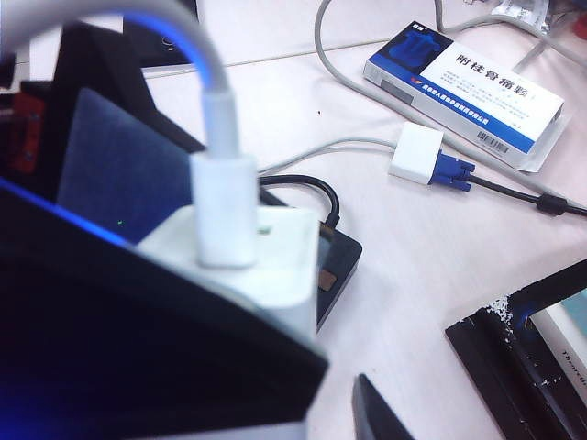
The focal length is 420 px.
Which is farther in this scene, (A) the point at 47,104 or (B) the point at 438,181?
(B) the point at 438,181

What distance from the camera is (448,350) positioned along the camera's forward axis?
0.327 meters

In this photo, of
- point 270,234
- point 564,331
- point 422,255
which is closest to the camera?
point 270,234

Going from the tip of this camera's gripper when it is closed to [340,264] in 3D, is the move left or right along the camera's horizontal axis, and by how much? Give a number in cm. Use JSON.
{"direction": "right", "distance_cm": 4.2}

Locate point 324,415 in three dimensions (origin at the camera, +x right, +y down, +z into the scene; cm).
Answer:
(1.8, 14.1, 30.0)

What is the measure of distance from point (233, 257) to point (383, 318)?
0.290 m

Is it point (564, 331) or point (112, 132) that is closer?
point (112, 132)

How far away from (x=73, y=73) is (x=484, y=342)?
0.299m

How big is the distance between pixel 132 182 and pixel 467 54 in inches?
18.03

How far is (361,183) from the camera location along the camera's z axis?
0.402 m

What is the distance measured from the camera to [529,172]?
415 mm

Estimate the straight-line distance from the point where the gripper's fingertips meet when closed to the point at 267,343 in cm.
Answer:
4.7

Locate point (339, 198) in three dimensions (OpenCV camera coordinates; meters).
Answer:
(0.039, -0.019, 0.392)

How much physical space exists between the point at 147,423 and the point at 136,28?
0.521 m

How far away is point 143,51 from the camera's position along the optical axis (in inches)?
18.31

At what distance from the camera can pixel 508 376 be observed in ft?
0.947

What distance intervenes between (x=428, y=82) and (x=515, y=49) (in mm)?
157

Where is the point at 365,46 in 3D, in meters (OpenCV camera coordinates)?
(0.080, -0.206, 0.500)

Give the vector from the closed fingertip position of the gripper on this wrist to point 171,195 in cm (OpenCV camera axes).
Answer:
(-2.3, -4.3, 1.0)

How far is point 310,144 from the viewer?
42.4cm

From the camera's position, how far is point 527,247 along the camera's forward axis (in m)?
0.375

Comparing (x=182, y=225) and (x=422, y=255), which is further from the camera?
(x=422, y=255)

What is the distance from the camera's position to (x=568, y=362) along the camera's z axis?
0.880ft

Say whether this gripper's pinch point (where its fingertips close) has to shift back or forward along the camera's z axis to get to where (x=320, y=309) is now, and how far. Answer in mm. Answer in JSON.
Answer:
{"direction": "forward", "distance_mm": 213}

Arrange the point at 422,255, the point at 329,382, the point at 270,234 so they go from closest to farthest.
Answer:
the point at 270,234
the point at 329,382
the point at 422,255

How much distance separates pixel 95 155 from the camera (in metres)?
0.108

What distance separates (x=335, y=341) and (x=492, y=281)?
0.146m
